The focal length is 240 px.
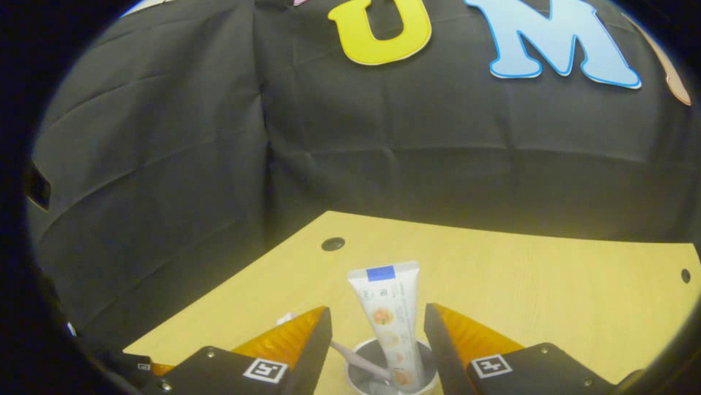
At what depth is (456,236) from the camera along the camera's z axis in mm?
451

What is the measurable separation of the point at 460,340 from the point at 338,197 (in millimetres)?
721

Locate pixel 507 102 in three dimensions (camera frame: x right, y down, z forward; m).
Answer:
(0.325, -0.239, 0.378)

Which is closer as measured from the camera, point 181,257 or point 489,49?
point 489,49

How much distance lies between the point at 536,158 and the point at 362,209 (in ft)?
1.756

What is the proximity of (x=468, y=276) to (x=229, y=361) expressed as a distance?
14.32 inches

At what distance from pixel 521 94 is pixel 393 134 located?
34.9 cm

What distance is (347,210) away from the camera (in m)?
0.794

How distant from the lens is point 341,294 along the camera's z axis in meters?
0.355

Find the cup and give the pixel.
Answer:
(390, 380)

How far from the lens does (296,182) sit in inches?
33.30

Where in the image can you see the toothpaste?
(389, 319)

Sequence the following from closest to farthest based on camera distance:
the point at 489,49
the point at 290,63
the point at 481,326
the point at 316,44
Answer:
the point at 481,326
the point at 489,49
the point at 316,44
the point at 290,63

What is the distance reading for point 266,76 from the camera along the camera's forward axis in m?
0.810

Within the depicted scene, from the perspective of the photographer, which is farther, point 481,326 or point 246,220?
point 246,220

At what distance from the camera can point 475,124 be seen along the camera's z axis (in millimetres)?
449

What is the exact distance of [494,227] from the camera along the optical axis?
488 millimetres

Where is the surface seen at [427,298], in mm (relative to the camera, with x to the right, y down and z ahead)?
(112, 170, 304)

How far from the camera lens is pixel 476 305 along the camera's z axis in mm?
262
